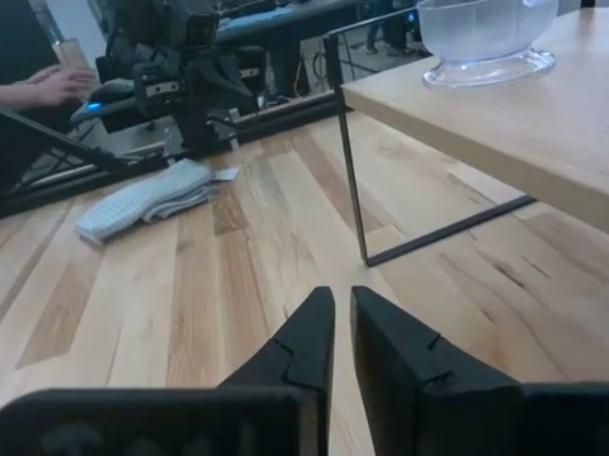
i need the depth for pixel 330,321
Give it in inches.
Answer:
3.3 inches
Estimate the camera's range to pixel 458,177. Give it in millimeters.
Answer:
431 millimeters
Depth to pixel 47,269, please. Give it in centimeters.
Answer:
47.3 centimeters
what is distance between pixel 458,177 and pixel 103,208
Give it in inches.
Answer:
17.2 inches
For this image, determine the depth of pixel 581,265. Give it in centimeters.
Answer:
28.7 centimeters
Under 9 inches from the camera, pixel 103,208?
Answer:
No
